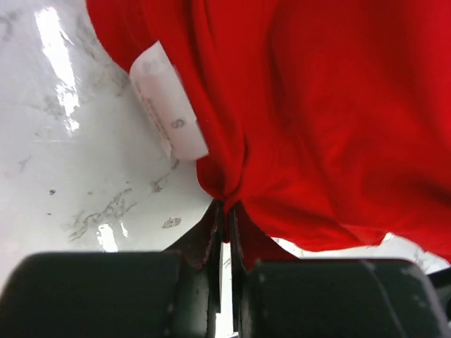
**Please estimate the real-world length of the small white label seen at [157, 84], taking its longest visible dimension. (Unit: mm) Number only.**
48

**Please tell me the depth of the red cloth seen at [320, 98] as seen from the camera. (Unit: mm) Number only.**
120

